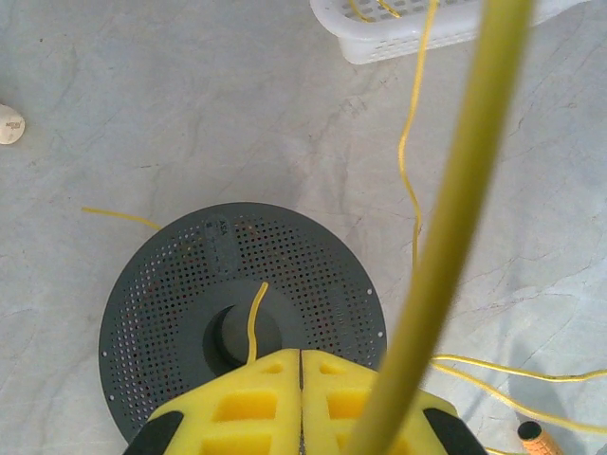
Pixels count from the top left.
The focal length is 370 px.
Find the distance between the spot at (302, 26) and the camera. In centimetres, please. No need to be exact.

About 35 centimetres

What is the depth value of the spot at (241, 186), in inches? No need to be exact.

About 13 inches

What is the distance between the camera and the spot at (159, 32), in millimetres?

About 355 millimetres

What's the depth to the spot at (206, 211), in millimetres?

About 267 millimetres

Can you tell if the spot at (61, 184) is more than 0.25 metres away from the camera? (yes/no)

Yes

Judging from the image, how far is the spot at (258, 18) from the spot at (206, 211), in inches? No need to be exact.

About 8 inches

